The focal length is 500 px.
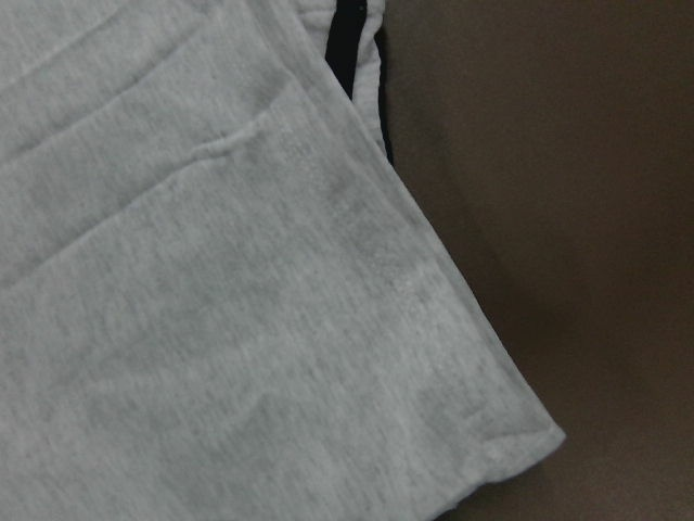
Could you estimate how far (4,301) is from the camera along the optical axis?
0.189m

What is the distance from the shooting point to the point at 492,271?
0.603 feet

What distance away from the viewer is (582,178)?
0.185 metres

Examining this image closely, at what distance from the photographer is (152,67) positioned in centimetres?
19.0

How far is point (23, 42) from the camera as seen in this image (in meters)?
0.192

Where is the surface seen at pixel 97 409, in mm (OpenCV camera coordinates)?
(-93, 56, 184)

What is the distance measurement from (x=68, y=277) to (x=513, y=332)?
0.167 meters

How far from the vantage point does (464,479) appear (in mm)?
178

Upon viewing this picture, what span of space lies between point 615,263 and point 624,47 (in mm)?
81

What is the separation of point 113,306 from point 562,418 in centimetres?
17.0

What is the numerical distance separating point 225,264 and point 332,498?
0.093 meters

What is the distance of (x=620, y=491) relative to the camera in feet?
0.592

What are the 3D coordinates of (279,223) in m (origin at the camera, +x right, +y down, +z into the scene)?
(-0.026, -0.013, 0.187)

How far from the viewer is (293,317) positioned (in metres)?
0.185

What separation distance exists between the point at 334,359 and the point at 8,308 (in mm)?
125

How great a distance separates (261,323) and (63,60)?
126mm

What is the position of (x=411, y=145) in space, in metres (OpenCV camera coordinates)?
(0.024, -0.042, 0.187)

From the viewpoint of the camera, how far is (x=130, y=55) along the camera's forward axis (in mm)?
190
